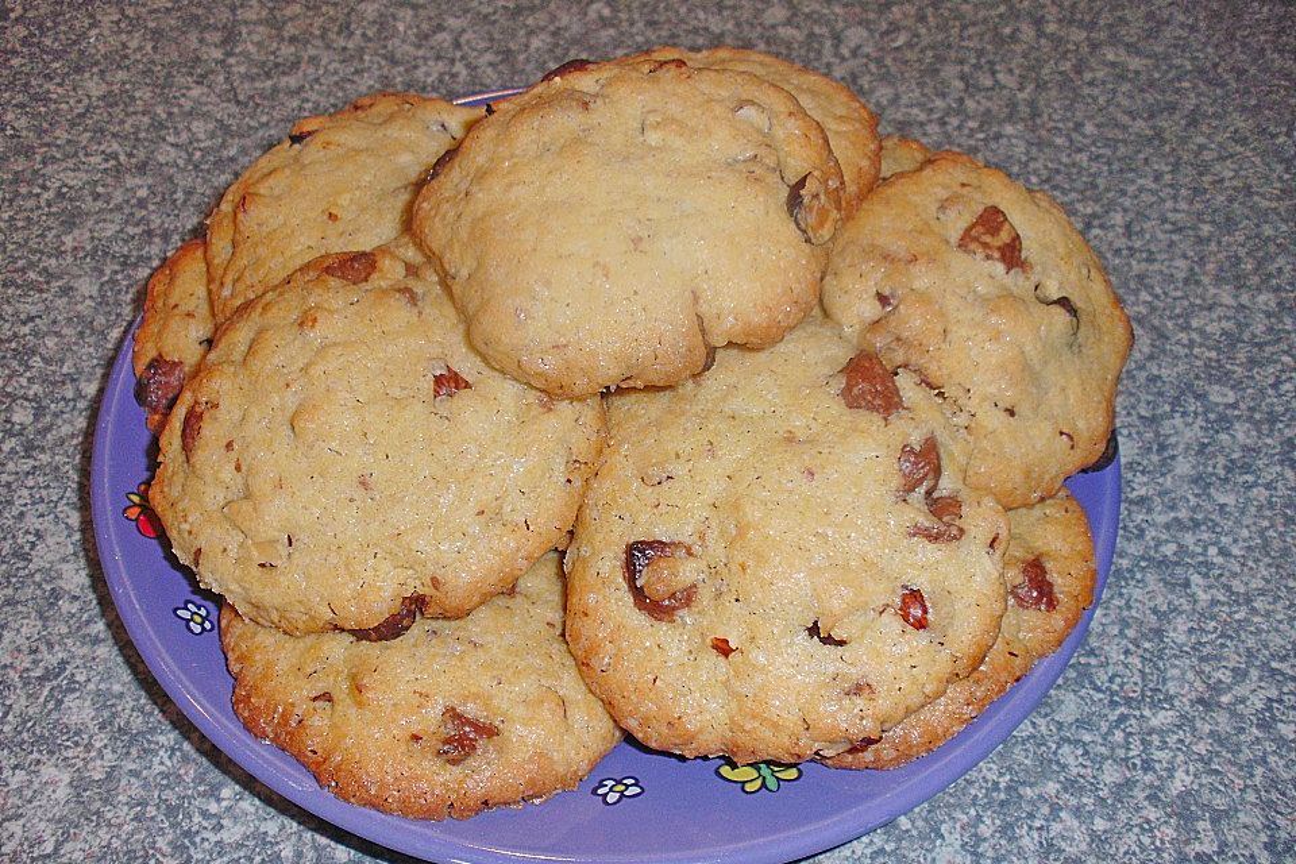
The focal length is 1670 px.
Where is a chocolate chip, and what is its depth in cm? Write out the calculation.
Position in the image: (636, 578)
Opposite edges: (641, 540), (670, 620)
Span in pixels = √((670 − 641)² + (620 − 540)²) = 85 px
True span ≈ 1.6 cm
Distance = focal length × true span / span in pixels = 1670 × 1.6 / 85 = 31.4 cm
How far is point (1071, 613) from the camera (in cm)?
32.5
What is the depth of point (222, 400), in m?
0.320
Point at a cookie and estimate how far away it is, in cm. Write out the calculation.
Position in the image: (365, 455)
Opposite edges: (162, 447), (591, 467)
Span in pixels = √((591 − 162)² + (467 − 447)²) = 429 px
True span ≈ 8.0 cm
Distance = focal length × true span / span in pixels = 1670 × 8.0 / 429 = 31.1 cm
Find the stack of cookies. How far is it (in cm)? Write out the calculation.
Position in the image: (628, 427)
Opposite edges: (162, 454), (1107, 407)
Span in pixels = √((1107 − 162)² + (454 − 407)²) = 946 px
True span ≈ 17.7 cm
Distance = focal length × true span / span in pixels = 1670 × 17.7 / 946 = 31.2 cm
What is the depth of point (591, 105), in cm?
31.9
